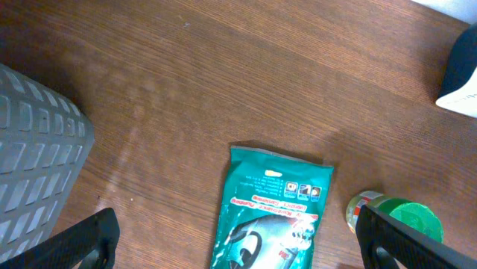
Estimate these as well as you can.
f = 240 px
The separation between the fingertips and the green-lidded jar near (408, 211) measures 24.8 centimetres.
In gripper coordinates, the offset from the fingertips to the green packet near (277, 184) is 5.0 centimetres to the right, 12.2 centimetres down and 18.2 centimetres forward.
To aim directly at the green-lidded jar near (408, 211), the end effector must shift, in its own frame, down.
